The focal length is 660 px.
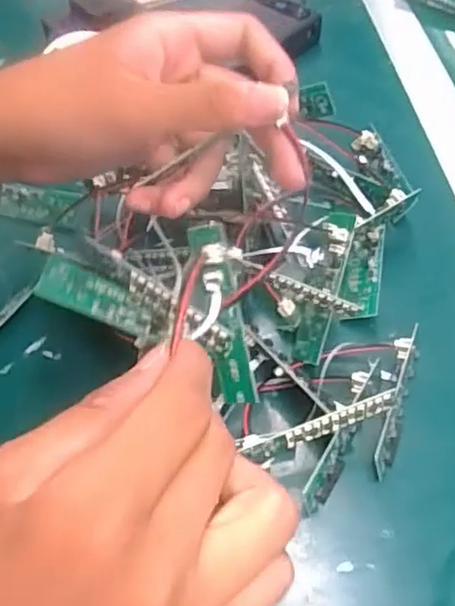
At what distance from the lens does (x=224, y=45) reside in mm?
277

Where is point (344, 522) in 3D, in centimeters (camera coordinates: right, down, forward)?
(5.5, 10.2, 31.3)

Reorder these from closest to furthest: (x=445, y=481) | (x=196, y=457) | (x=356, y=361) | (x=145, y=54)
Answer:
(x=196, y=457) → (x=145, y=54) → (x=445, y=481) → (x=356, y=361)

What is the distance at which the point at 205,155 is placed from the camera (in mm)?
283

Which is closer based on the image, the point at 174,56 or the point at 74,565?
the point at 74,565

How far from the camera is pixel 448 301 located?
1.286ft

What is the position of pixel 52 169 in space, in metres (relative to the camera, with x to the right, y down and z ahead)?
(-0.075, -0.058, 0.283)

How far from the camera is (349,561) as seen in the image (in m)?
0.30

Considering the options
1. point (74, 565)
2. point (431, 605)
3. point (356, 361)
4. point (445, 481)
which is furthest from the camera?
point (356, 361)

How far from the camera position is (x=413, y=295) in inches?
15.41

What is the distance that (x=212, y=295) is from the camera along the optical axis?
0.969ft

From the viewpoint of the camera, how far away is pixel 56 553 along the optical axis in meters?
0.16

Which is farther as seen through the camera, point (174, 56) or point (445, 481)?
point (445, 481)

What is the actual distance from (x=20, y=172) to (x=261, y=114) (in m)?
0.11

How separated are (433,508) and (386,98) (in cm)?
31.1

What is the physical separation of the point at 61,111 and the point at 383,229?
0.22 metres

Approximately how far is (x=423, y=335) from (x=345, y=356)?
5.0 centimetres

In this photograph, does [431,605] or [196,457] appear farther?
[431,605]

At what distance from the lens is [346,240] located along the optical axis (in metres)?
0.34

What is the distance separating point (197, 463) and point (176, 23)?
0.589 ft

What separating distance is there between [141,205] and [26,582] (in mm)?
166

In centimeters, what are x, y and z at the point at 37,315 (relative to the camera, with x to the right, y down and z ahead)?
(-10.6, 0.6, 37.4)

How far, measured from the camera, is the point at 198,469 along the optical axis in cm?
19.1
